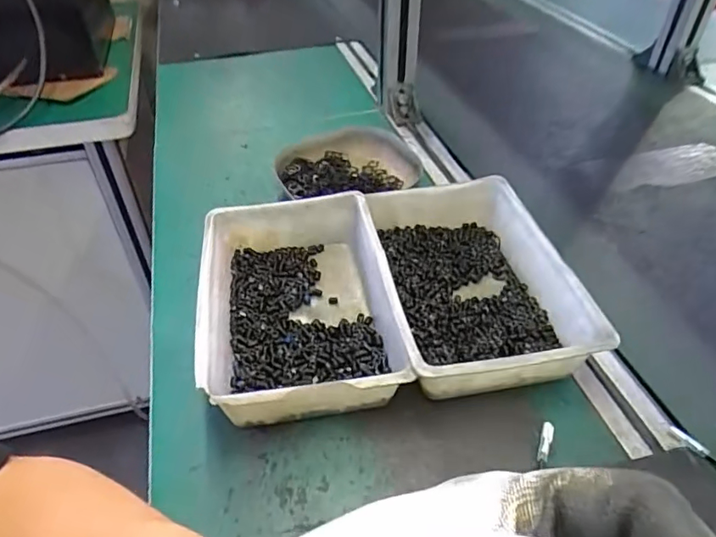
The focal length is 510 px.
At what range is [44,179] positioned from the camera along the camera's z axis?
2.373 feet

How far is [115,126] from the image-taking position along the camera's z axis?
26.82 inches

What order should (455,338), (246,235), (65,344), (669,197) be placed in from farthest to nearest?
(65,344) > (669,197) > (246,235) > (455,338)

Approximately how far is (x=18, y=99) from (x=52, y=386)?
44.2 centimetres

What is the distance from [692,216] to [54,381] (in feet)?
2.990

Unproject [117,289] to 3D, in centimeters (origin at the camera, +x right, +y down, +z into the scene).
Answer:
(-39.4, 3.5, 82.8)

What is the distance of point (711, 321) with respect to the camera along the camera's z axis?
407 mm

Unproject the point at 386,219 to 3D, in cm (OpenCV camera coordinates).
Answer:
(2.7, -4.7, 47.8)

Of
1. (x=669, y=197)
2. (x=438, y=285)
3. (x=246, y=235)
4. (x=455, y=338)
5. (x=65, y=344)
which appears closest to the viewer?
(x=455, y=338)

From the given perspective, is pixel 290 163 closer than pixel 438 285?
No

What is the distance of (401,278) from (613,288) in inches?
7.78

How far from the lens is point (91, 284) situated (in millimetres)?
807

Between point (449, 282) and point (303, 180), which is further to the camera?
point (303, 180)

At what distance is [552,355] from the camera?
31.9 centimetres

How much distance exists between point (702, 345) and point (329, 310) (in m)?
0.294

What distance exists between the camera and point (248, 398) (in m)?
0.306

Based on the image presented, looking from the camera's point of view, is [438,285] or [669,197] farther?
[669,197]

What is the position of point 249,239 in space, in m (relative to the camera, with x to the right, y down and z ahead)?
(-0.100, -0.027, 0.468)

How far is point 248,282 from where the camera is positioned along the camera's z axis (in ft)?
1.429

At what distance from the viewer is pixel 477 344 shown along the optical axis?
0.373 meters

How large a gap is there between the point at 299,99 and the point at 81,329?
0.500 m

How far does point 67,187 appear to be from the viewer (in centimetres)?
74.0

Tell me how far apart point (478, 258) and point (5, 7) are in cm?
75.8
